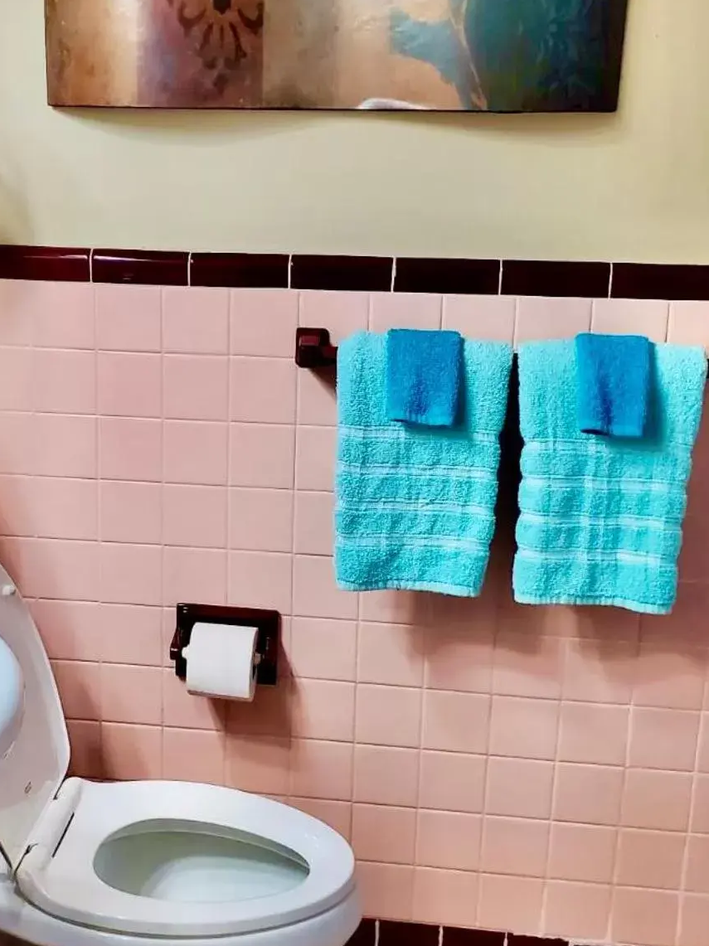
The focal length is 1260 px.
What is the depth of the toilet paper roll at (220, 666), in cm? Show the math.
Edges: (220, 623), (220, 699)
Physical size ≈ 11.9 cm
Apparent size = 699 - 623 = 76 px
Distance = focal length * physical size / apparent size = 1260 * 11.9 / 76 = 197.3 cm
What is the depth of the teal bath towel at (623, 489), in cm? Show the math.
Edges: (580, 336), (580, 605)
Physical size ≈ 38.8 cm
Apparent size = 605 - 336 = 269 px
Distance = focal length * physical size / apparent size = 1260 * 38.8 / 269 = 181.7 cm
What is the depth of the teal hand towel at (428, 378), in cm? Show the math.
Edges: (422, 329), (423, 428)
Physical size ≈ 14.1 cm
Apparent size = sqrt((423 - 422)^2 + (428 - 329)^2) = 99 px
Distance = focal length * physical size / apparent size = 1260 * 14.1 / 99 = 179.5 cm
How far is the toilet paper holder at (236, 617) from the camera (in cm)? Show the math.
Edges: (169, 645), (281, 645)
Physical size ≈ 18.1 cm
Apparent size = 281 - 169 = 112 px
Distance = focal length * physical size / apparent size = 1260 * 18.1 / 112 = 203.6 cm
